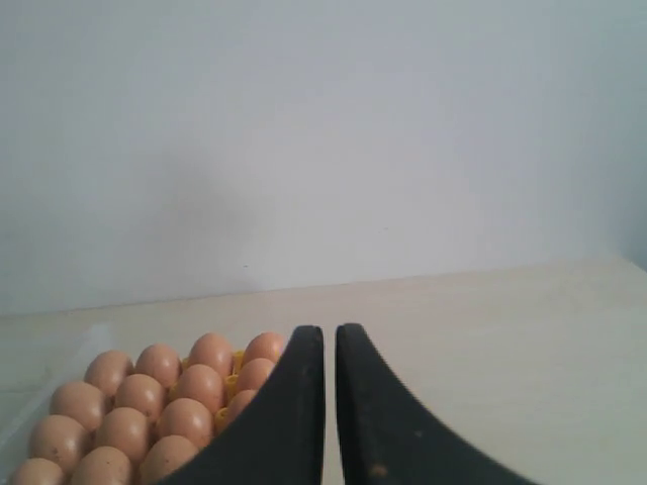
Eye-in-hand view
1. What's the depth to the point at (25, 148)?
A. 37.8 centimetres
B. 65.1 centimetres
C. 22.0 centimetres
B
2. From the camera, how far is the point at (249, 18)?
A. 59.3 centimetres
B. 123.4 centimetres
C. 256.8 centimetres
A
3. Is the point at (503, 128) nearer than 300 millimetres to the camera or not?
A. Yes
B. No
B
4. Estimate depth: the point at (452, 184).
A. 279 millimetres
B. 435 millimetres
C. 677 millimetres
C
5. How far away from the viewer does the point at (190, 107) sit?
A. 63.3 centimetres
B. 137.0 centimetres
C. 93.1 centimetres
A
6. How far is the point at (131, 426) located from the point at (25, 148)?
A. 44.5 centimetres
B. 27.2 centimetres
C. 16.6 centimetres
A
